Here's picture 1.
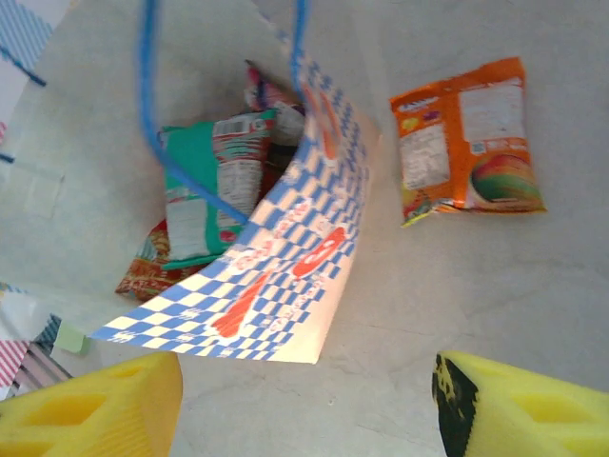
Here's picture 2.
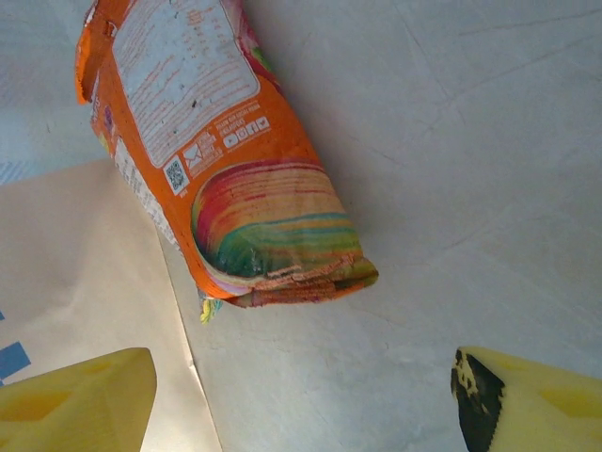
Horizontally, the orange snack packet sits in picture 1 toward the right.
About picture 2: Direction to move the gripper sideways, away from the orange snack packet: right.
